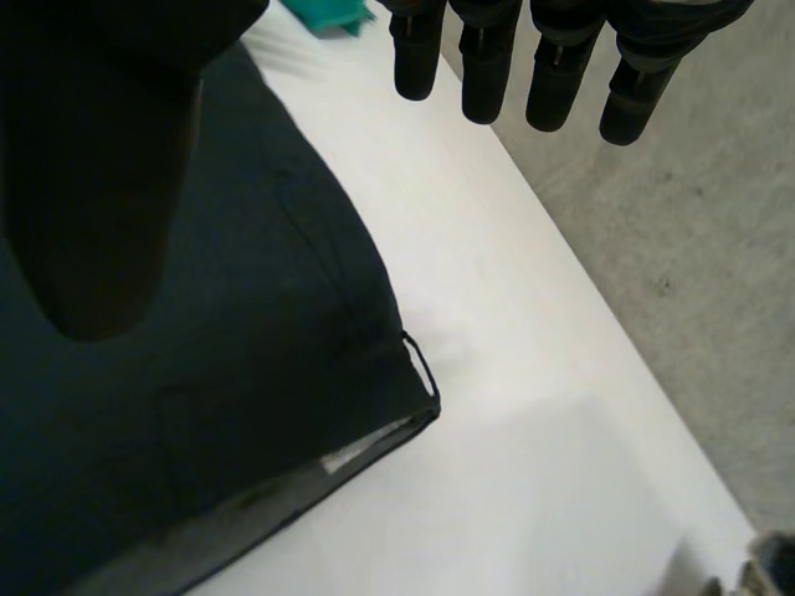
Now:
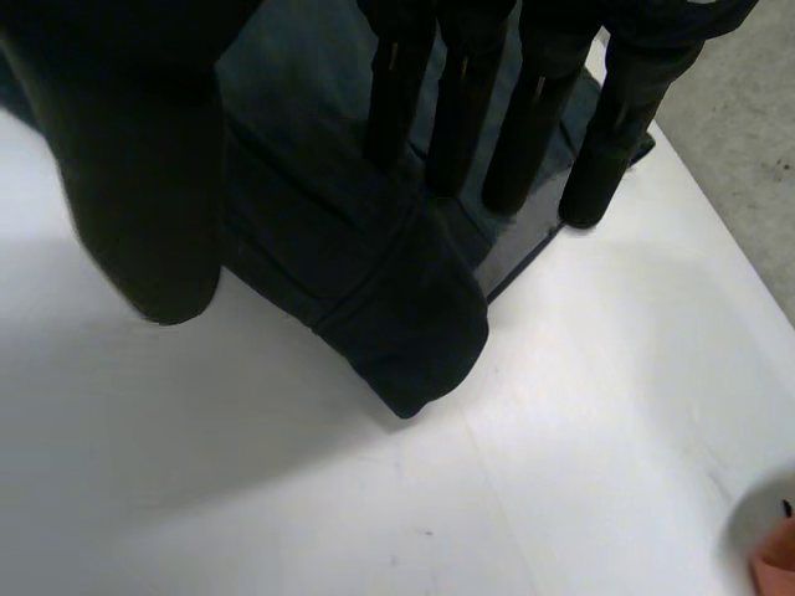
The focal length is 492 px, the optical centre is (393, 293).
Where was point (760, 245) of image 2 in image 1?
[653, 348]
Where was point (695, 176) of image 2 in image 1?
[597, 286]
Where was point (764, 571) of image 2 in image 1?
out of view
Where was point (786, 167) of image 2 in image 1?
[667, 284]
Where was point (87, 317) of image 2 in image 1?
out of view
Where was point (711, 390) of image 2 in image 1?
[585, 540]
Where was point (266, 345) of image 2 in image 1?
out of view
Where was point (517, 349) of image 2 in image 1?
[408, 580]
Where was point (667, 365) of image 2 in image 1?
[545, 532]
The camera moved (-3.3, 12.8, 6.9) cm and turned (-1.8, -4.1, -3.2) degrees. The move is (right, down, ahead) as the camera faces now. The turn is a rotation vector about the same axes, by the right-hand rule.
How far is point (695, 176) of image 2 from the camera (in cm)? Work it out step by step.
Same point in image 1: (597, 286)
Lens distortion: small
Corrected for the turn = (597, 286) rotated by (1.8, 4.1, 3.2) degrees = (640, 283)
Parallax in y = 283 − 176 = 107 px
Pixels from centre = 283 − 293 = -10 px
Depth = (focal length × move down − pixels from centre × move ahead) ÷ parallax = (492 × 12.8 − (-10) × 6.9) ÷ 107 = (6297.6 − (-69)) ÷ 107 = 6366.6 ÷ 107 = 59.5 cm
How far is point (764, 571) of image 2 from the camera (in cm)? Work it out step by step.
Same point in image 1: out of view, so can't triangulate
Estimated depth ≈ 21.6 cm
